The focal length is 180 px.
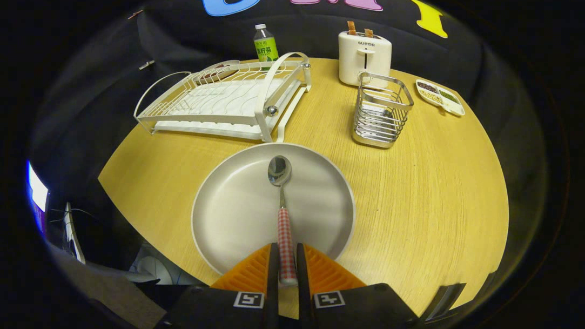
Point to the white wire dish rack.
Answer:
(225,102)

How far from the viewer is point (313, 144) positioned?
265mm

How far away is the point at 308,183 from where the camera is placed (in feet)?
0.689

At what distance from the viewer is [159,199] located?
23.6cm

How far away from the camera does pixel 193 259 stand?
171mm

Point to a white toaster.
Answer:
(364, 56)

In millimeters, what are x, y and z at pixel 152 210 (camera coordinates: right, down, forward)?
(-241, 85, 224)

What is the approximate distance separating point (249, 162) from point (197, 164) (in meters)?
0.106

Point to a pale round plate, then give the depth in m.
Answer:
(242, 213), 0.200 m

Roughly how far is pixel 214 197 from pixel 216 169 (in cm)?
4.3

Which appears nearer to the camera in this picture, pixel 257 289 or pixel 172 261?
pixel 257 289

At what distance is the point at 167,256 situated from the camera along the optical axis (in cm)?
17.2

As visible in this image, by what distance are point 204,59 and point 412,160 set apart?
3.370ft

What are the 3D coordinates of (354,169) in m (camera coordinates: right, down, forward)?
(0.083, 0.006, 0.226)

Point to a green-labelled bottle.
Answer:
(266, 44)

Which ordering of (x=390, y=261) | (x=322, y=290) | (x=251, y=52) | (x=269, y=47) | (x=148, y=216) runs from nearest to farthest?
1. (x=322, y=290)
2. (x=390, y=261)
3. (x=148, y=216)
4. (x=269, y=47)
5. (x=251, y=52)

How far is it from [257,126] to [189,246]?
0.790 feet

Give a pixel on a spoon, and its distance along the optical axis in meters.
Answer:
[281,192], 0.206 meters

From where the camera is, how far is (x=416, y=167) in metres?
0.212

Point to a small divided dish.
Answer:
[439, 96]

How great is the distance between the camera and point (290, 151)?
229mm

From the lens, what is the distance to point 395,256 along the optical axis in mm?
144

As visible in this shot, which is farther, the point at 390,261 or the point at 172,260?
the point at 172,260
